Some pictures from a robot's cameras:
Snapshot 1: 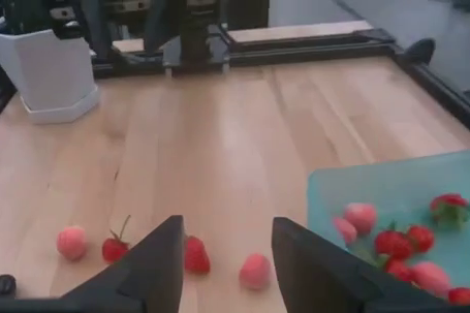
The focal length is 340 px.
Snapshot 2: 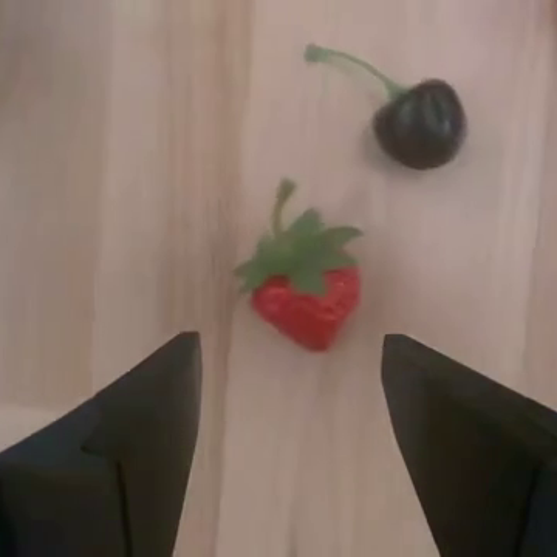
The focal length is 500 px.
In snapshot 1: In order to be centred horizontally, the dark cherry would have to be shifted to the right.
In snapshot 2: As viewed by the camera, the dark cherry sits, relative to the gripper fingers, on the right.
